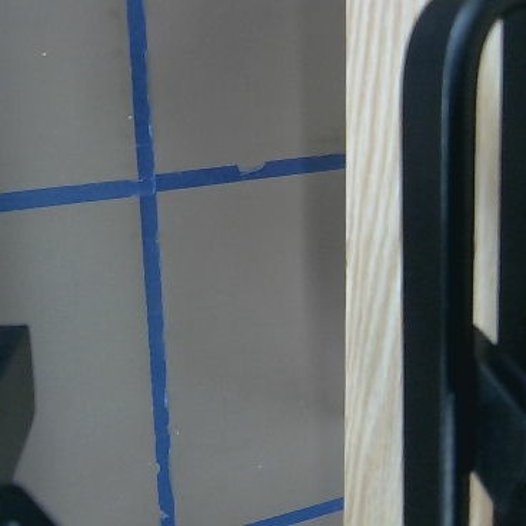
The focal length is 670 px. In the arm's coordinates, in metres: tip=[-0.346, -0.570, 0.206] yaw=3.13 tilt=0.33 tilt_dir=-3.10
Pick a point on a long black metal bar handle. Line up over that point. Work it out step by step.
Long black metal bar handle: at (455, 22)
Going straight down, the gripper lands at: (88, 188)
Error right in the image ≈ 0.026 m
Error up in the image ≈ 0.072 m
Image right, in the arm's axes = (cos(yaw), sin(yaw)) = (cos(3.13), sin(3.13)) = (-1.000, 0.012)
Image up, in the arm's axes = (-sin(yaw), cos(yaw)) = (-0.012, -1.000)
Move = error right · image right + error up · image up = 0.026 · (-1.000, 0.012) + 0.072 · (-0.012, -1.000) = (-0.027, -0.072) m
Target = tip + move = (-0.346, -0.570) + (-0.027, -0.072) = (-0.373, -0.642) m
Length of the move = √((-0.027)² + (-0.072)²) = 0.077 m
Lined up already (within 0.02 m)? 0.077 ≥ 0.02, so no
